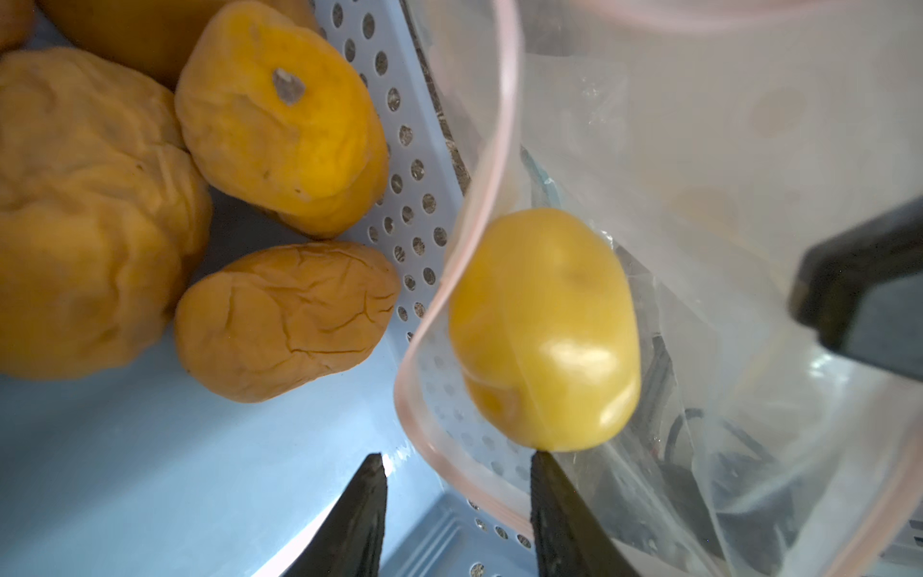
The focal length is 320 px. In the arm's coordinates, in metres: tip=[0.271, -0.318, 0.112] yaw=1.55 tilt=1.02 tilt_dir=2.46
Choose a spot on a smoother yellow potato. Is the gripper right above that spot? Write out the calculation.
Smoother yellow potato: pixel (283, 135)
Going straight down, the gripper lands at: (320, 434)
Error right in the image ≈ -0.054 m
Error up in the image ≈ 0.087 m
Image right, in the arm's axes = (cos(yaw), sin(yaw)) = (cos(1.55), sin(1.55)) = (0.021, 1.000)
Image up, in the arm's axes = (-sin(yaw), cos(yaw)) = (-1.000, 0.021)
Move = error right × image right + error up × image up = -0.054 × (0.021, 1.000) + 0.087 × (-1.000, 0.021) = (-0.088, -0.052) m
New position = tip + move = (0.271, -0.318) + (-0.088, -0.052) = (0.183, -0.370) m
Distance to move = √((-0.088)² + (-0.052)²) = 0.102 m
Lined up (within 0.02 m)? 0.102 ≥ 0.02, so no
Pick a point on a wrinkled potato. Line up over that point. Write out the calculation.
Wrinkled potato: pixel (280, 321)
Going straight down, the gripper lands at: (320, 434)
Error right in the image ≈ -0.040 m
Error up in the image ≈ 0.042 m
Image right, in the arm's axes = (cos(yaw), sin(yaw)) = (cos(1.55), sin(1.55)) = (0.021, 1.000)
Image up, in the arm's axes = (-sin(yaw), cos(yaw)) = (-1.000, 0.021)
Move = error right × image right + error up × image up = -0.040 × (0.021, 1.000) + 0.042 × (-1.000, 0.021) = (-0.043, -0.039) m
New position = tip + move = (0.271, -0.318) + (-0.043, -0.039) = (0.228, -0.357) m
Distance to move = √((-0.043)² + (-0.039)²) = 0.058 m
Lined up before the move (within 0.02 m)? 0.058 ≥ 0.02, so no
